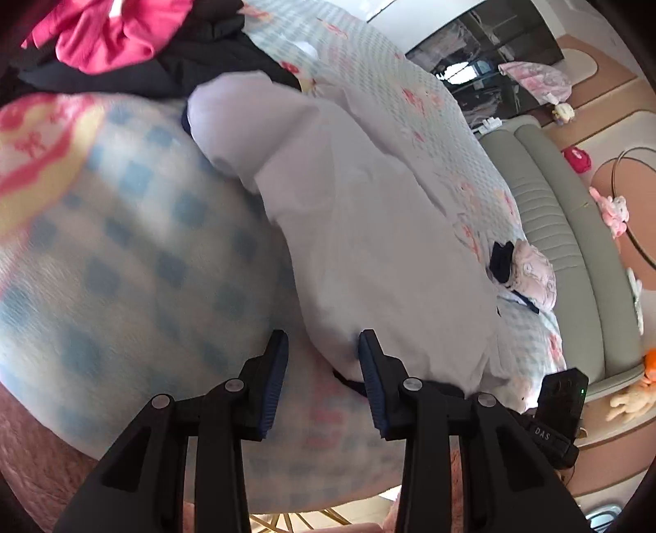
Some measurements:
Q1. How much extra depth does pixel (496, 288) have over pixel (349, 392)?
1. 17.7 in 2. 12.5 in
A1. 2.

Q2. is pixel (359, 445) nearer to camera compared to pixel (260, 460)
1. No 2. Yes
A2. 1.

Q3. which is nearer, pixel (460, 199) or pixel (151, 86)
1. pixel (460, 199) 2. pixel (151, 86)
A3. 2.

